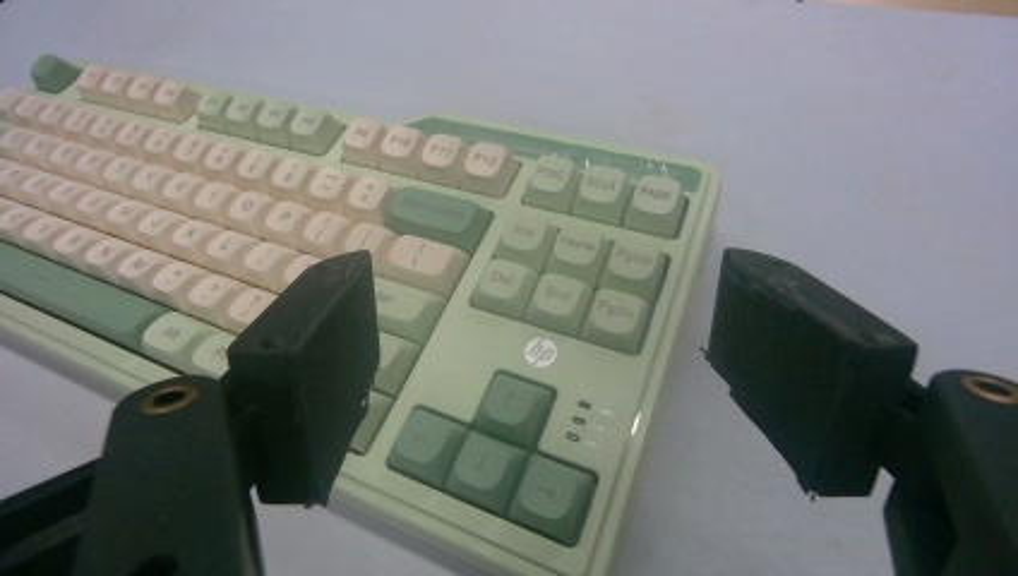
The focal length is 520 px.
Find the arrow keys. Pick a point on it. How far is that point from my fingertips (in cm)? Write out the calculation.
Where the fingertips would meet: pixel (549, 327), depth ≈ 11.2 cm
Arrow keys: pixel (490, 445), depth ≈ 14.2 cm
Forward = object depth - fingertip depth = 14.2 - 11.2 = 3.0 cm
Right of the fingertips ≈ -1.3 cm
Down from the fingertips ≈ 3.4 cm
Straight-line distance = sqrt(forward^2 + right^2 + down^2) = sqrt(3.0^2 + (-1.3)^2 + 3.4^2) = 4.7 cm
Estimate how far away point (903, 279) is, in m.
0.191
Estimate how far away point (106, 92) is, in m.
0.258
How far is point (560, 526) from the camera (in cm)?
12.9
